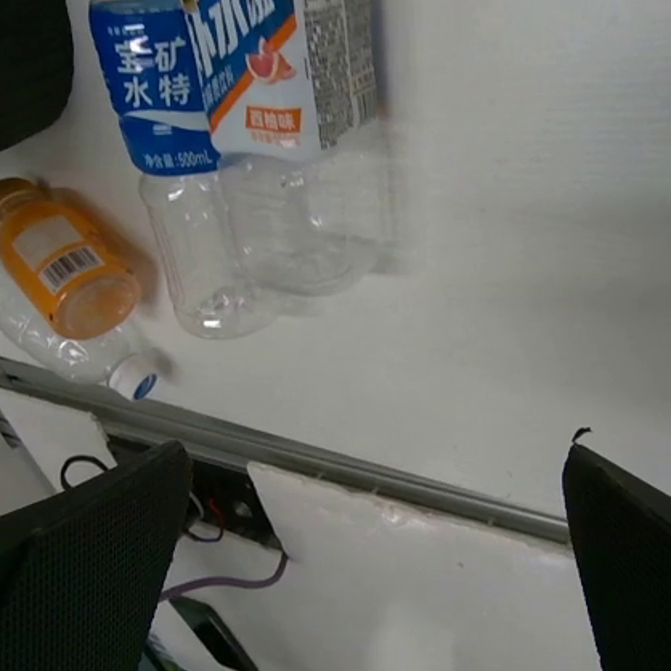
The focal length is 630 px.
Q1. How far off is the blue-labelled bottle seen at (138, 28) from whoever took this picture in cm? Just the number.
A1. 25.8

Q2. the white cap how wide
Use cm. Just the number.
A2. 3.1

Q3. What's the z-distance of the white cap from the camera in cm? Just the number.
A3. 47.7

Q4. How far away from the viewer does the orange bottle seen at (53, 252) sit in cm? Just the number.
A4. 39.8

